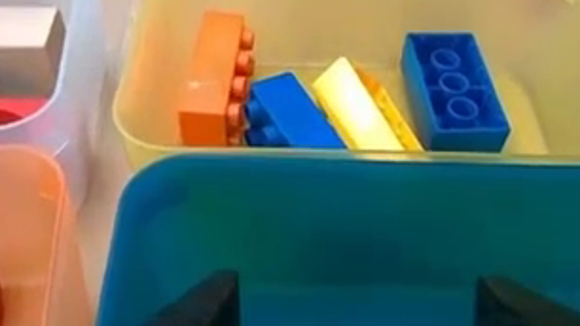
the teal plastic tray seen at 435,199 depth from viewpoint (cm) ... 20
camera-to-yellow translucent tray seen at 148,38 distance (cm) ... 24
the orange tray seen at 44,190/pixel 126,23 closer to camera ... orange tray seen at 44,190
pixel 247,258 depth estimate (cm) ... 21
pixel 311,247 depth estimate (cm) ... 21
